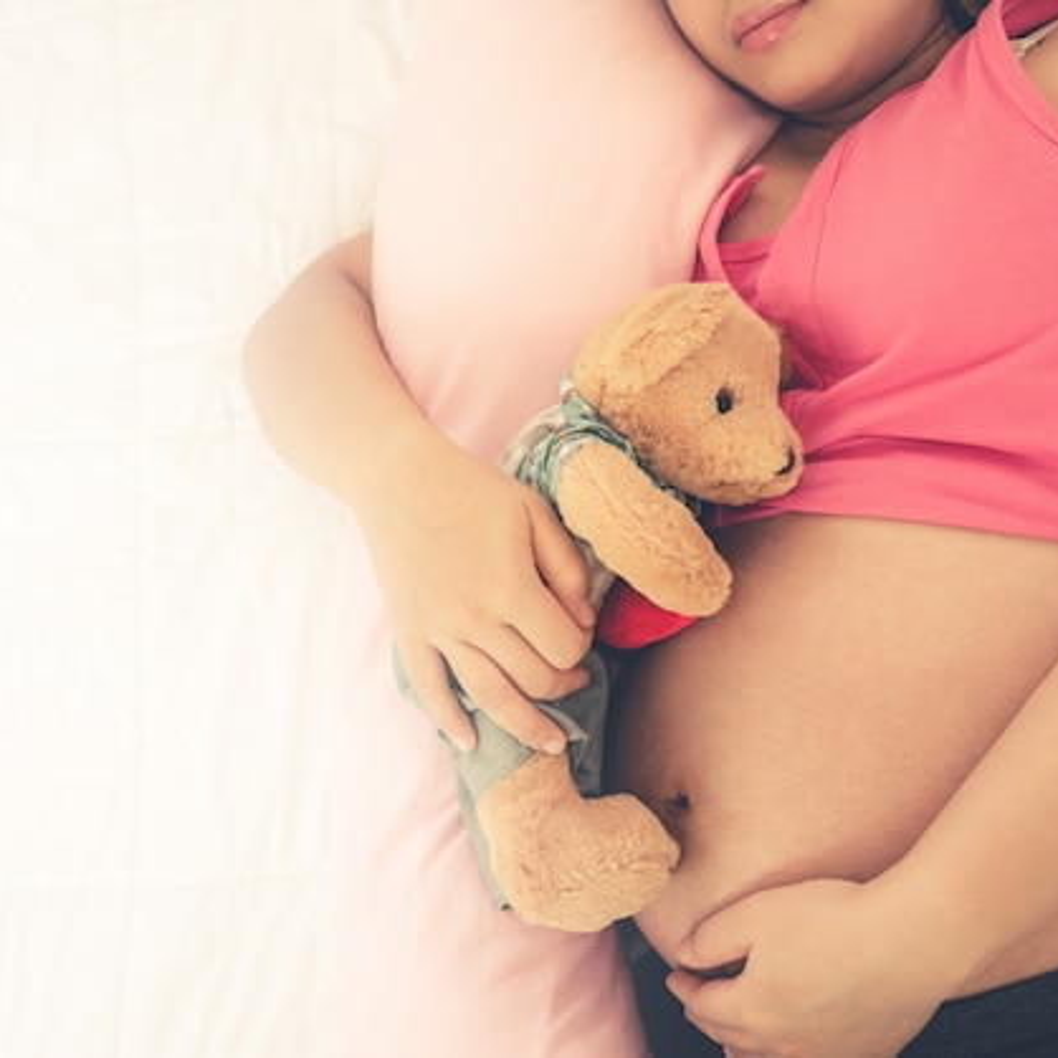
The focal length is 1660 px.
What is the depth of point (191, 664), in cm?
107.7
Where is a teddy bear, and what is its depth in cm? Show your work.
Location: (661, 560)
Edges: (535, 920), (707, 287)
Apparent size = sqrt((707 - 535)^2 + (920 - 287)^2) = 656 px
Real size: about 32.0 cm
Depth = focal length * real size / apparent size = 1660 * 32.0 / 656 = 81.0 cm
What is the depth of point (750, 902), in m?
0.858
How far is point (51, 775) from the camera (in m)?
1.077
